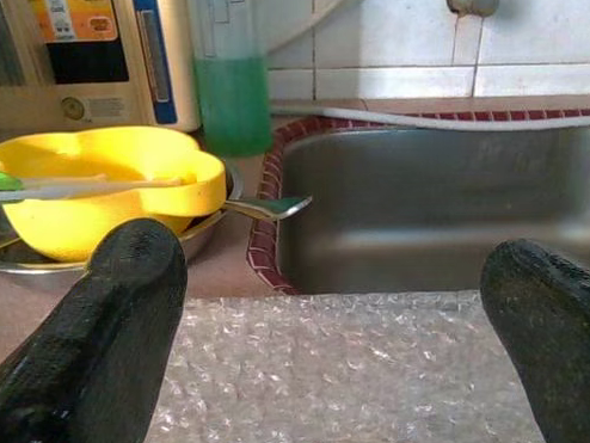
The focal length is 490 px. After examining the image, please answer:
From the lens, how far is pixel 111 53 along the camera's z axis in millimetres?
392

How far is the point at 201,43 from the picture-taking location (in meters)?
0.39

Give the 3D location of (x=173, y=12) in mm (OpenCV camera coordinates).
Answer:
(-93, -162, 380)

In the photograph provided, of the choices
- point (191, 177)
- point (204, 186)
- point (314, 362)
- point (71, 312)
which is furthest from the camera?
point (191, 177)

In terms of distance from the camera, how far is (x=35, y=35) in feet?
1.26

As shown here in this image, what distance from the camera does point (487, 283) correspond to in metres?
0.10

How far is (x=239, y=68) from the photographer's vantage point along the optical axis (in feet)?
1.29

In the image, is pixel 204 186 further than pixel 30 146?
No

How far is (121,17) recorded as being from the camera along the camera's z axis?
0.38m

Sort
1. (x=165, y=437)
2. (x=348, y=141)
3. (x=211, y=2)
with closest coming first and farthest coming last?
1. (x=165, y=437)
2. (x=211, y=2)
3. (x=348, y=141)

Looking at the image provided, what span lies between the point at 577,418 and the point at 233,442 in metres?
0.11

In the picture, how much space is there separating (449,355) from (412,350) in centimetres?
1.4

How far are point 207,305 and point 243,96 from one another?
233mm

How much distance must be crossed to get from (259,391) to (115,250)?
0.346 feet

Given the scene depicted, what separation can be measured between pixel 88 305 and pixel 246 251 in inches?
8.73

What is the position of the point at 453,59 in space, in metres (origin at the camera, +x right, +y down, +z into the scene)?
(0.185, -0.189, 0.564)

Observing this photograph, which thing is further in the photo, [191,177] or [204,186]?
[191,177]

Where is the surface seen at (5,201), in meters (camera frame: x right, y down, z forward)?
(-0.119, -0.008, 0.203)

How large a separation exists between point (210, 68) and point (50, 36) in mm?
126

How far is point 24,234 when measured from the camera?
0.816ft

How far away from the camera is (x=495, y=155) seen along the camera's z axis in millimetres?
524

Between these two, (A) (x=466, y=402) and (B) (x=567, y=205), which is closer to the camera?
(A) (x=466, y=402)

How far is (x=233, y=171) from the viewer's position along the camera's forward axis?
33.0cm
